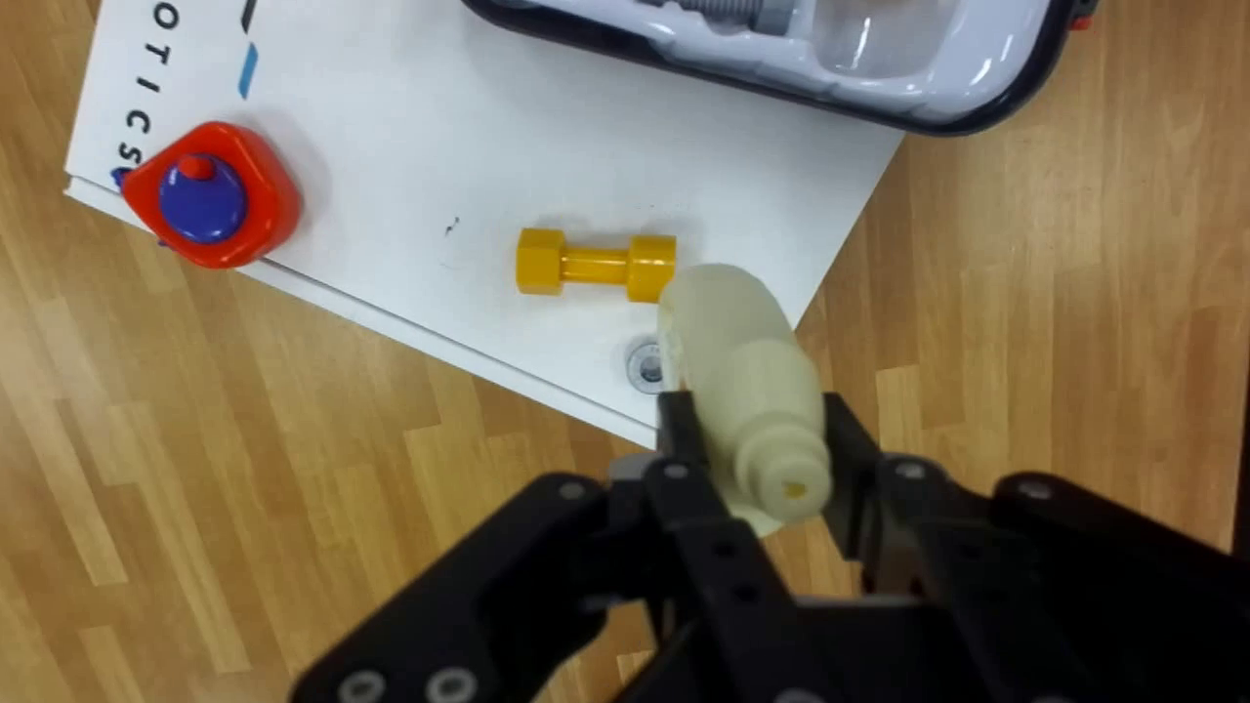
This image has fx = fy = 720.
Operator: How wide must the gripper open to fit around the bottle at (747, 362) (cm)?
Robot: 3 cm
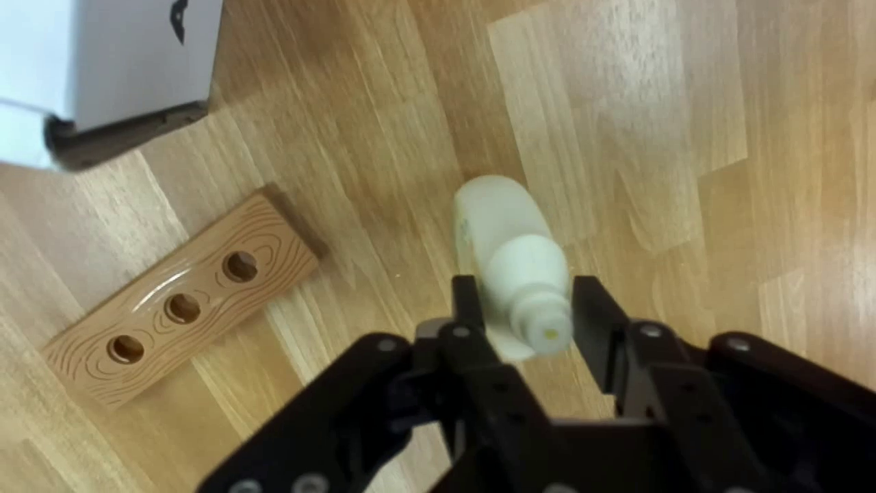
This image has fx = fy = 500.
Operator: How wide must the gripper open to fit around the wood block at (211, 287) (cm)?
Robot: 4 cm
